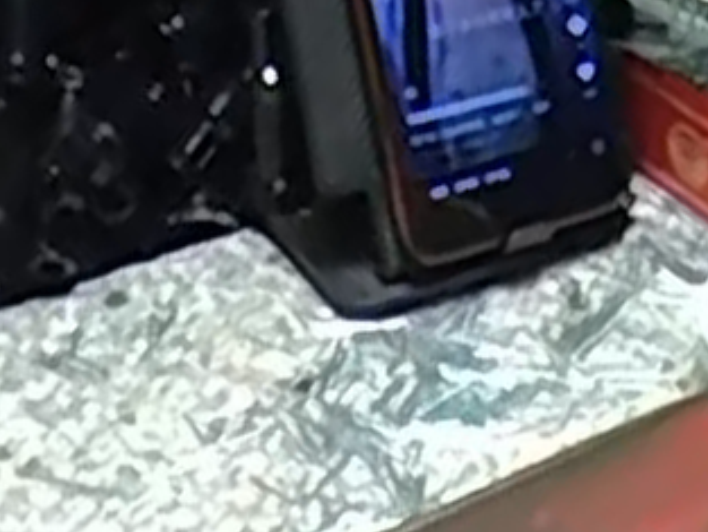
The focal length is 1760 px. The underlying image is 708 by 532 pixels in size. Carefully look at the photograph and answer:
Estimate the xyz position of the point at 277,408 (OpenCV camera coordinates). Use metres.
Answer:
(-0.021, 0.040, 0.495)

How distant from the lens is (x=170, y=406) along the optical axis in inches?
19.64

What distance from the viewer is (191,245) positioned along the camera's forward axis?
56.3 cm

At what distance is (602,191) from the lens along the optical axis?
538mm

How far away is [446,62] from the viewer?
509 millimetres

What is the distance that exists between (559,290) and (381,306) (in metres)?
0.06

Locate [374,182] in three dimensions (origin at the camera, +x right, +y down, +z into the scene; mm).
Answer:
(6, -24, 514)

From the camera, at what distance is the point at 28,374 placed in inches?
20.26

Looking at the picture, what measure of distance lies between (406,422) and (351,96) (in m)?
0.10

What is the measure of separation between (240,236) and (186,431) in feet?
0.30

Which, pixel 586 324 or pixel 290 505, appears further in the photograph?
pixel 586 324

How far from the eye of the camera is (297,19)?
0.50 metres

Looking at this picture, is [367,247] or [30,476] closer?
[30,476]

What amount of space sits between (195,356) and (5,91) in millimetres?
103

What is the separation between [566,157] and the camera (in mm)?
530

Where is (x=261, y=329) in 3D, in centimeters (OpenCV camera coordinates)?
(-2.7, 1.9, 52.7)

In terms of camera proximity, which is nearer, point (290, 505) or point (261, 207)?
point (290, 505)

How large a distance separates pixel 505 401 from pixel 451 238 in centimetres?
5.5

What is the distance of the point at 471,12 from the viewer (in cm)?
50.9

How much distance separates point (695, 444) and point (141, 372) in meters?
0.16

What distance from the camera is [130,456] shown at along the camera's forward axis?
1.582ft
